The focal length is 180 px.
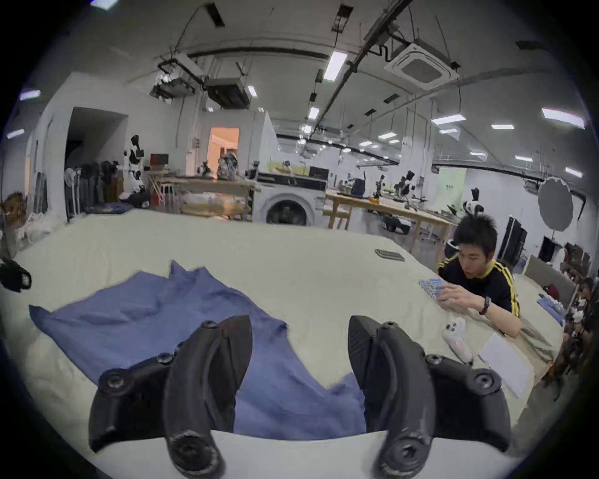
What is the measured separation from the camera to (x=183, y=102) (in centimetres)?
397.9

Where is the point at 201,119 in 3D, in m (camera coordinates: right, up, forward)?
(-3.514, 4.331, 4.791)

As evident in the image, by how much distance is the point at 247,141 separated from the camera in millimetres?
5497

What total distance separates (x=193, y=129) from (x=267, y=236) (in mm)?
6386

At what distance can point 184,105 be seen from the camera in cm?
404.6

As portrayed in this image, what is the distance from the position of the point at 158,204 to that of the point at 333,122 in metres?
7.88

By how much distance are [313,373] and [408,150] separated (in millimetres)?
7393

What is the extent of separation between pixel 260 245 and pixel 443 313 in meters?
0.69

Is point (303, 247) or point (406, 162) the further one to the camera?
point (406, 162)

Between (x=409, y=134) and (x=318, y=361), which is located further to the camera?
(x=409, y=134)

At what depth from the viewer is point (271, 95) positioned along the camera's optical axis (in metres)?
6.14

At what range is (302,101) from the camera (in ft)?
20.76

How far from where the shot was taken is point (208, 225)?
0.83m

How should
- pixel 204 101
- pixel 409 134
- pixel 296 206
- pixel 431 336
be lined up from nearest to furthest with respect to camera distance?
pixel 431 336 → pixel 296 206 → pixel 204 101 → pixel 409 134

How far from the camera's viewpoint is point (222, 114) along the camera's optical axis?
4974mm

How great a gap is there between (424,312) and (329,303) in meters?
0.29

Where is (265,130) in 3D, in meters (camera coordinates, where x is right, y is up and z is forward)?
(-1.256, 3.984, 5.646)

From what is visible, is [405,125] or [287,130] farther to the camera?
[287,130]

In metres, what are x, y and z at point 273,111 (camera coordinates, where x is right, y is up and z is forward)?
(-1.159, 5.807, 6.642)

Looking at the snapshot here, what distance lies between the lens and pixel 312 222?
153.6cm

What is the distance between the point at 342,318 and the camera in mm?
375

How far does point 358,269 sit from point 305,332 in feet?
1.17

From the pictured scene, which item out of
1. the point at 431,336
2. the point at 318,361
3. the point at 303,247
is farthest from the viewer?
the point at 303,247
